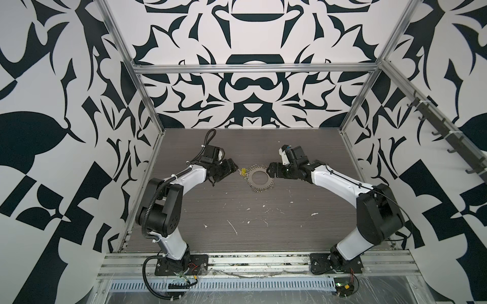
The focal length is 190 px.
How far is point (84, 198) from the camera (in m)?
0.674
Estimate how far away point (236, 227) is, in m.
0.848
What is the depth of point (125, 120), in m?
0.913
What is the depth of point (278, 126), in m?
1.267
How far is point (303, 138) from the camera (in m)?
1.259
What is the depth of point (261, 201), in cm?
93.0
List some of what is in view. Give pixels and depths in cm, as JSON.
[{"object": "white slotted cable duct", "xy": [225, 284], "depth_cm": 71.6}, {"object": "small circuit board with wires", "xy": [344, 286], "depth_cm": 71.8}]
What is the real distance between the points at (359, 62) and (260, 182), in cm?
76.3
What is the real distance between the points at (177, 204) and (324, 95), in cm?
98.0
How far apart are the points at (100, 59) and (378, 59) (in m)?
1.220
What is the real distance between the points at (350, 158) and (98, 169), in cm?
126.1
